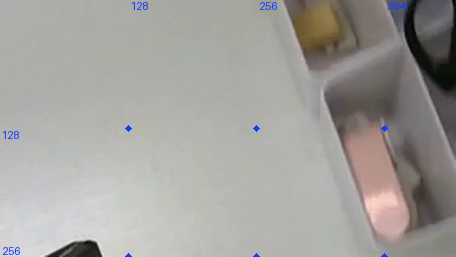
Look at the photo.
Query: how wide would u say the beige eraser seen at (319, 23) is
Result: approximately 1.0 inches
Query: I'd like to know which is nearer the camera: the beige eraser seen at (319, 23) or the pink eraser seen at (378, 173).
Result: the pink eraser
